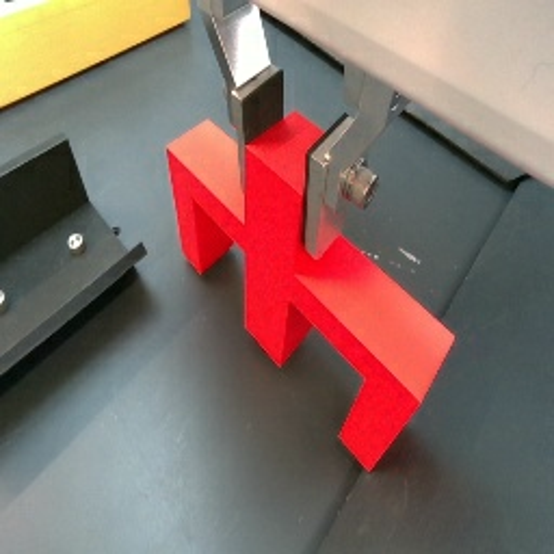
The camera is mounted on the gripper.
From the camera, how far is the spot at (317, 535), in inches?
6.7 inches

From the camera, how far is the spot at (366, 48), in inches?
2.9 inches

From the camera, how far is the spot at (87, 520), in inches?
6.4 inches

From the camera, how far is the spot at (464, 239), in inches?
10.8 inches

From the camera, how far is the spot at (334, 390), in inches?
8.1 inches

From the camera, how far is the spot at (446, 364), in inches?
7.7 inches

